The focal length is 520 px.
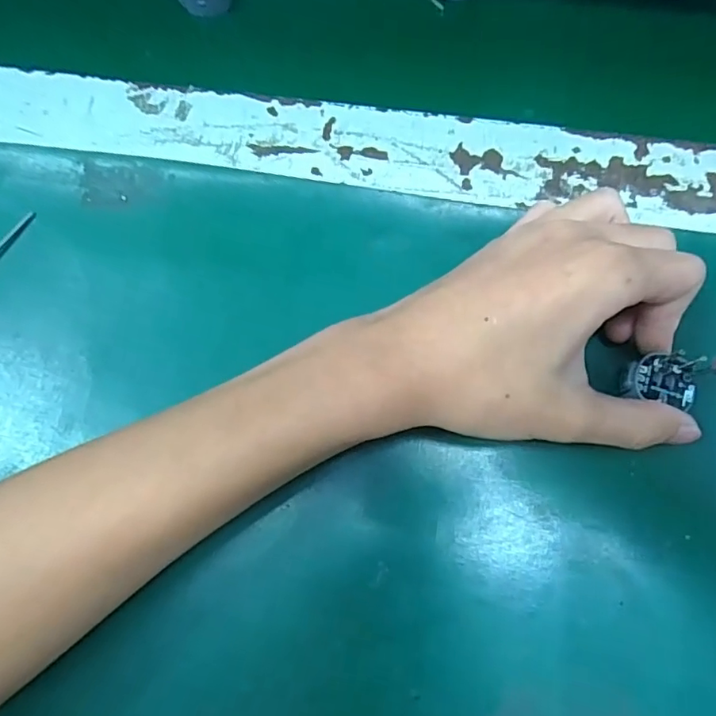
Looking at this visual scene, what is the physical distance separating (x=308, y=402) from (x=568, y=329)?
94 millimetres

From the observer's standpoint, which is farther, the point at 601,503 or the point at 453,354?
the point at 601,503

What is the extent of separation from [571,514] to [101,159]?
271mm

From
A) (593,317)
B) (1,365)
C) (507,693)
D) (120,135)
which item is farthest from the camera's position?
(120,135)

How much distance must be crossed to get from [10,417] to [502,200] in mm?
245

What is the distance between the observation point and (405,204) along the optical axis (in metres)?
0.252

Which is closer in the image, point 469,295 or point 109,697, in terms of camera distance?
point 469,295

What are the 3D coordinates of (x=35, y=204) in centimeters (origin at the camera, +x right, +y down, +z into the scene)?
(-15.6, -7.5, 25.9)

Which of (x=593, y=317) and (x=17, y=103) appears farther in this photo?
(x=17, y=103)

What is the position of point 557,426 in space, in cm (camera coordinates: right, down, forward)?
(7.4, 2.5, 19.0)

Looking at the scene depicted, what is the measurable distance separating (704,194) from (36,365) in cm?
32.0

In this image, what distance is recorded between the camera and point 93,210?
257 mm

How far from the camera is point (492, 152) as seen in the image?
0.835 ft

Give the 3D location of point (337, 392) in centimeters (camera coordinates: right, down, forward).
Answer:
(-0.7, 1.2, 17.9)

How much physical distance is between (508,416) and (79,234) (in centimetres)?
21.4

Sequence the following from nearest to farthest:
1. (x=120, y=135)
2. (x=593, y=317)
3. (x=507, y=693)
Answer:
(x=593, y=317)
(x=507, y=693)
(x=120, y=135)

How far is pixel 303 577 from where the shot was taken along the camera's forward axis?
0.693 ft

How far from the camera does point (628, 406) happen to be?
0.194 metres

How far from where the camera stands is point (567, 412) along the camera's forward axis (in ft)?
0.617

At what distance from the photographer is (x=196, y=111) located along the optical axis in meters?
0.271

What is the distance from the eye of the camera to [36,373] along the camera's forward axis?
0.786ft

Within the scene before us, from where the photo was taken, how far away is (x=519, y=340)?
0.589 feet
